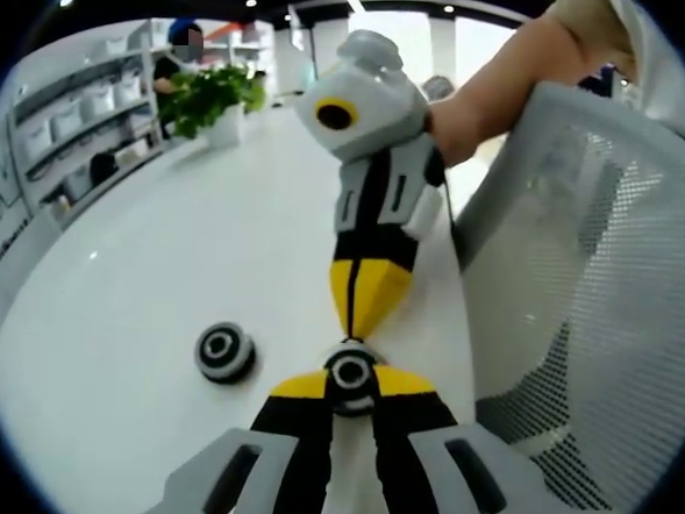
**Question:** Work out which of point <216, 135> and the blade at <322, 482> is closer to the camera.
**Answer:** I don't see any blade in this image.

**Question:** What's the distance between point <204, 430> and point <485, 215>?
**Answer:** Estimated: 29.5 centimetres.

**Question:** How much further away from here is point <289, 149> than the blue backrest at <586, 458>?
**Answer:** I'd need a view that shows the blue backrest, and this one doesn't.

